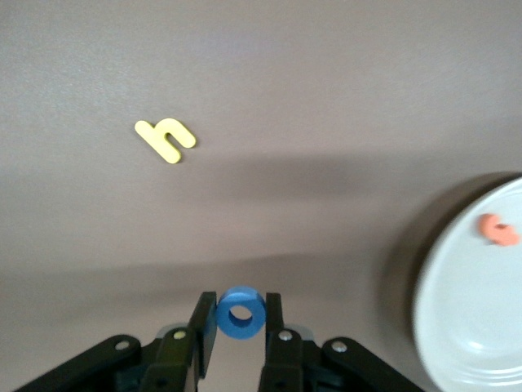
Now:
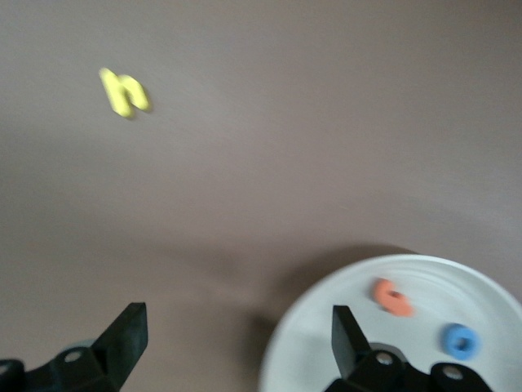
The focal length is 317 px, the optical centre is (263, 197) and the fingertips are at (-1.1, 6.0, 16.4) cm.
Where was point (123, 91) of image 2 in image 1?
[165, 136]
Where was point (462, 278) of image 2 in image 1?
out of view
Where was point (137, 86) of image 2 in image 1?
[177, 125]
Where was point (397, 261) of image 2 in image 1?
[505, 191]
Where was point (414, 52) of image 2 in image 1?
out of view
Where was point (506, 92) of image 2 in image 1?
out of view
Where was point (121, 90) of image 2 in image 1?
[162, 136]
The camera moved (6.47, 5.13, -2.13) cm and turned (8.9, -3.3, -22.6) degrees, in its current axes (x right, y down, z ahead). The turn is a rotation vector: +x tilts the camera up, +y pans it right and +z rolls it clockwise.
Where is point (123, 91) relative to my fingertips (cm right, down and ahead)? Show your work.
In image 1: (165, 136)
Lens distortion: small
Without the rotation = (165, 136) rotated by (-8.9, 3.3, 22.6) degrees = (207, 157)
Shift in x = 207 - 123 = 84 px
Pixels from centre = 207 - 263 = -56 px
Depth = (focal length * move right - pixels from centre * move ahead) / shift = (317 * 6.47 - (-56) * (-2.13)) / 84 = (2050.99 - 119.28) / 84 = 1931.71 / 84 = 23.0 cm
Right of the camera = (x - centre x) * depth / focal length = (123 - 263) * 23.0 / 317 = -10.2 cm
Down from the camera = (y - centre y) * depth / focal length = (91 - 197) * 23.0 / 317 = -7.7 cm
Offset = (right, down, depth) - fingertips = (-10.2, -7.7, 23.0) - (-1.1, 6.0, 16.4) = (-9.1, -13.7, 6.6) cm
Is that point where the fingertips would close? no
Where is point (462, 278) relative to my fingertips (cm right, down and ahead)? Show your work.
In image 1: out of view, so can't triangulate
Estimated depth ~ 22.2 cm
Right of the camera ~ 14.2 cm
Down from the camera ~ 5.8 cm
Offset = (right, down, depth) - fingertips = (14.2, 5.8, 22.2) - (-1.1, 6.0, 16.4) = (15.3, -0.2, 5.8) cm
Is that point where the fingertips would close? no
